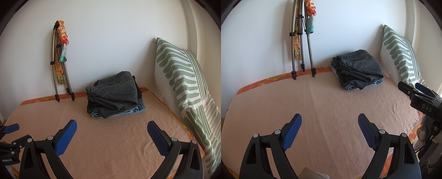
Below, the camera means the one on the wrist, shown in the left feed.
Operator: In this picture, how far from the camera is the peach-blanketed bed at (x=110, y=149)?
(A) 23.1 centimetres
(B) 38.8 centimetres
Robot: (A) 23.1 centimetres
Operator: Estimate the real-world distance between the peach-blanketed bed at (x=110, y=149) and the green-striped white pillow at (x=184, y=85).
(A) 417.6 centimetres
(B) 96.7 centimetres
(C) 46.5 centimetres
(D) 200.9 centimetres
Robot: (C) 46.5 centimetres
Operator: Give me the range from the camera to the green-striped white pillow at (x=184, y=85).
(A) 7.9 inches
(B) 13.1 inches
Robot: (B) 13.1 inches
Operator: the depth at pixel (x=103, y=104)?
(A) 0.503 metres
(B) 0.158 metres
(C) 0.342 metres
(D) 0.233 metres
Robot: (C) 0.342 metres
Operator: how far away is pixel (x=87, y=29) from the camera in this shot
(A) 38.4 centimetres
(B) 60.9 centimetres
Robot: (A) 38.4 centimetres
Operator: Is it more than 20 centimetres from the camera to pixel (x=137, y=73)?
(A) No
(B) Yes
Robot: (B) Yes
